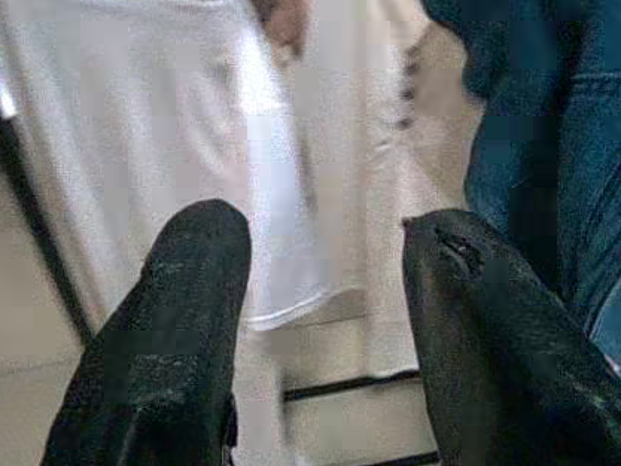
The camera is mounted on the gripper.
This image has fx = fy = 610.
**Question:** In three-dimensional space, how far apart are pixel column 149, row 192 and pixel column 191, row 82?
A) 137 mm B) 217 mm
**Answer:** A) 137 mm

**Question:** Camera distance of pixel column 319, row 3?
A) 188 mm B) 114 mm C) 509 mm D) 309 mm
**Answer:** C) 509 mm

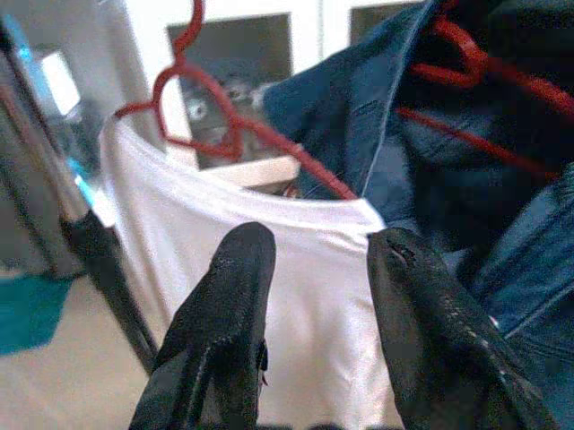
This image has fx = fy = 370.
**Question:** In three-dimensional space, how far apart are pixel column 344, row 408 and pixel column 307, row 204?
A) 366 mm B) 184 mm
**Answer:** B) 184 mm

**Question:** Camera distance of pixel column 169, row 285?
A) 81 mm B) 136 mm C) 382 mm D) 228 mm
**Answer:** C) 382 mm

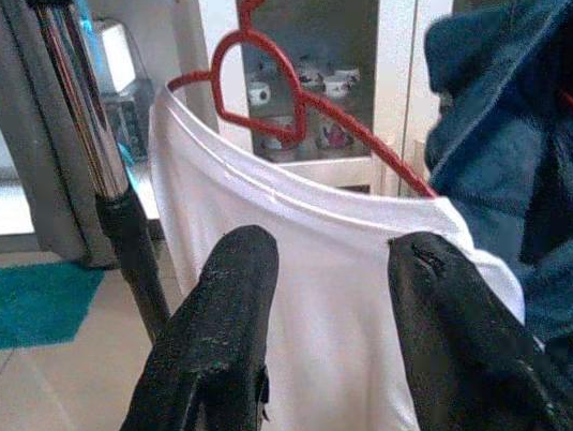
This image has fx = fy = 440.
**Question:** In three-dimensional space, how far apart are pixel column 434, row 275 and pixel column 72, row 324?
A) 748 mm B) 1197 mm
**Answer:** B) 1197 mm

**Question:** Camera distance of pixel column 434, row 275?
A) 36 mm B) 8 mm C) 17 mm D) 76 mm
**Answer:** D) 76 mm

